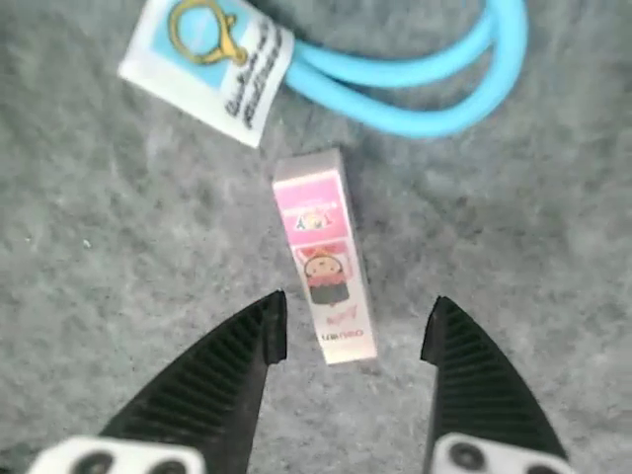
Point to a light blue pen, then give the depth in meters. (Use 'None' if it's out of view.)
None

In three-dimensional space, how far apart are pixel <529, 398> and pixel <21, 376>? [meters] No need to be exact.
0.16 meters

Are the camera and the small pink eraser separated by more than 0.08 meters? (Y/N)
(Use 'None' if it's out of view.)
Y

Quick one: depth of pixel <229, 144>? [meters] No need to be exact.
0.11 meters

